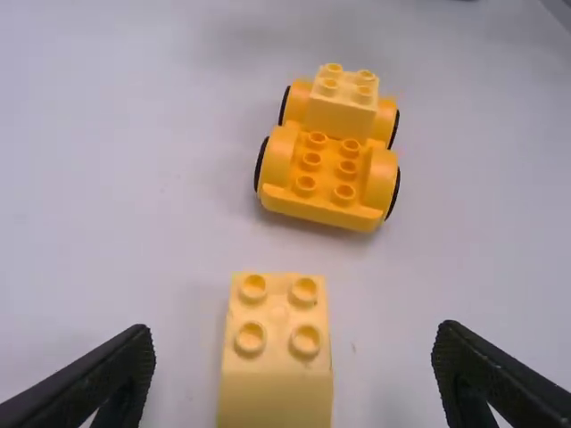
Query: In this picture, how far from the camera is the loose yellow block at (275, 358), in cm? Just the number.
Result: 10
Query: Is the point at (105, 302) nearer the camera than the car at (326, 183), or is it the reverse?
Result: point at (105, 302)
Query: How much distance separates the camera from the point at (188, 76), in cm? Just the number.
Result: 23
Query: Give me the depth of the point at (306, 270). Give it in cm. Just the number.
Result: 15
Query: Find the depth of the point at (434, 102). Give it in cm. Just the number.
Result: 25
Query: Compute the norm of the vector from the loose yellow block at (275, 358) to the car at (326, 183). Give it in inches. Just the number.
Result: 3
